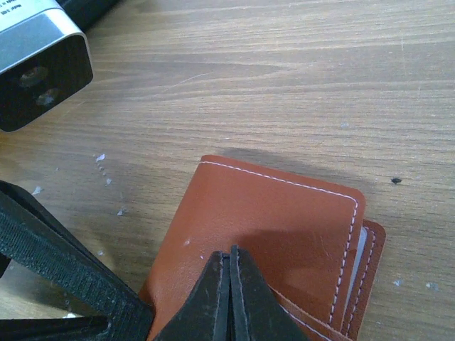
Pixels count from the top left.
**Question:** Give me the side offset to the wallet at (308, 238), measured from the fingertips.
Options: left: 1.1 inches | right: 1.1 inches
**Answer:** right: 1.1 inches

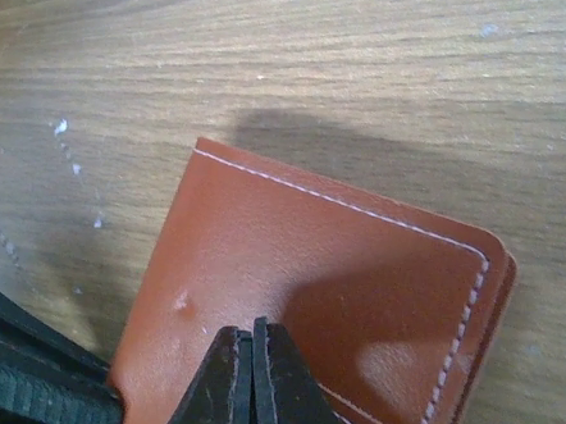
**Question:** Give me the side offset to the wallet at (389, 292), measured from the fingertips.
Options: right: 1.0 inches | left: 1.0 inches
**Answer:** right: 1.0 inches

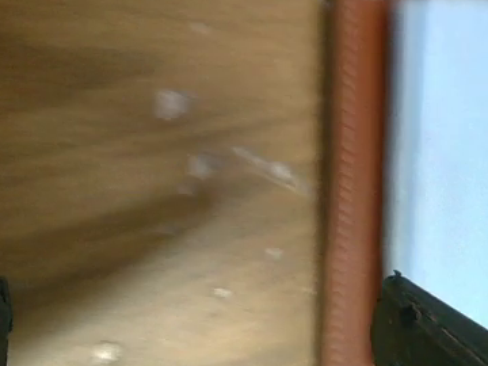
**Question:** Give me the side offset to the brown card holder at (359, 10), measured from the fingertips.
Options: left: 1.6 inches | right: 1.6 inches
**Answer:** right: 1.6 inches

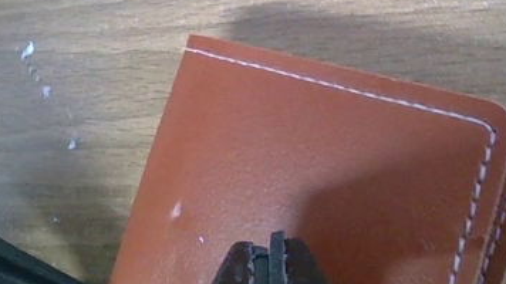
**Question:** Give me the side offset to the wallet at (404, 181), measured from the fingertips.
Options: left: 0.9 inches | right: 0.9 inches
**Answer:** right: 0.9 inches

